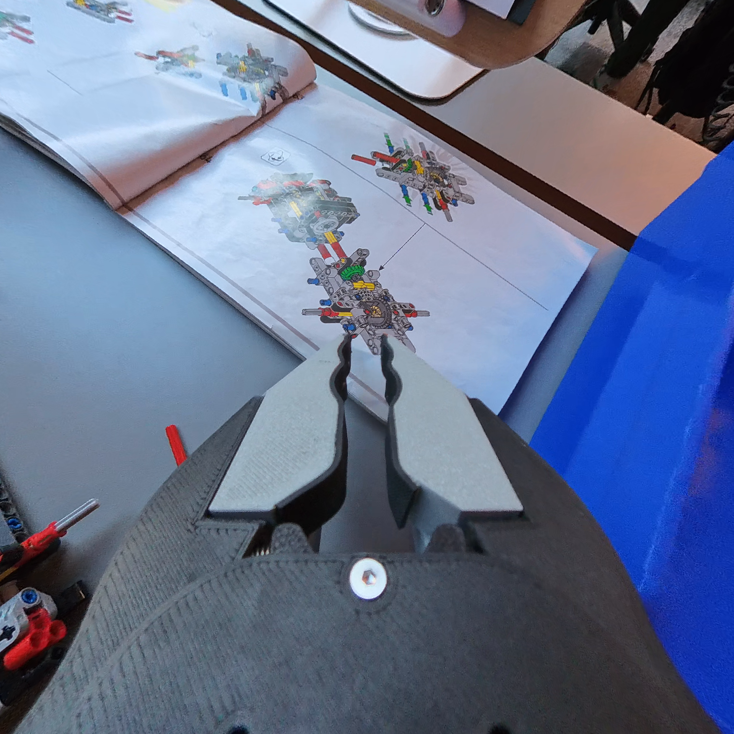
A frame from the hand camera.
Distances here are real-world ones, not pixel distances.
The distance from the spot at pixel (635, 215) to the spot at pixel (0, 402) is 435 millimetres.
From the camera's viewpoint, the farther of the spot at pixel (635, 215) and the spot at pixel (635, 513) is the spot at pixel (635, 215).
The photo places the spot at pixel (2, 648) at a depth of 105 millimetres.
